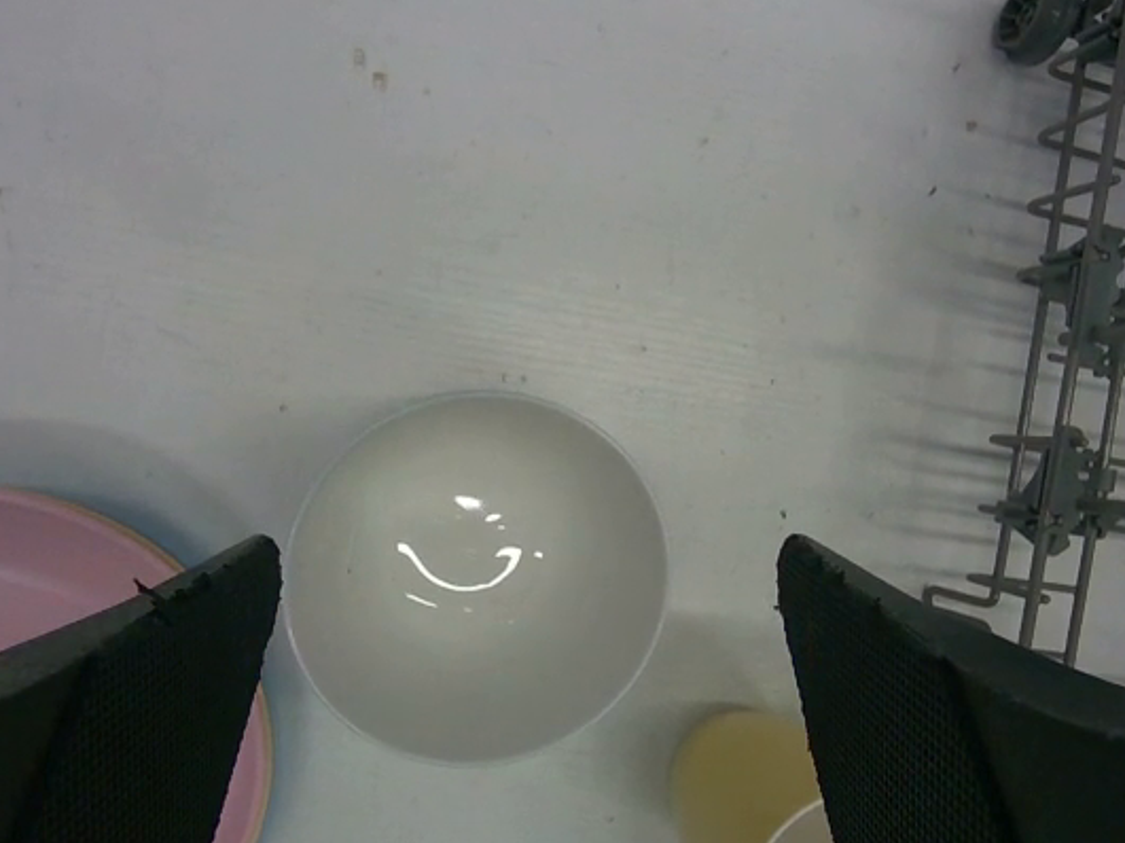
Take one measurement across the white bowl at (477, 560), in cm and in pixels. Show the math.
Real size ≈ 12.2 cm
Edge pixels: (475, 395), (475, 761)
Size in the image = 761 − 395 = 366 px
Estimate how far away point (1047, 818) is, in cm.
7.1
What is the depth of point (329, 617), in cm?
28.6
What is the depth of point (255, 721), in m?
0.297
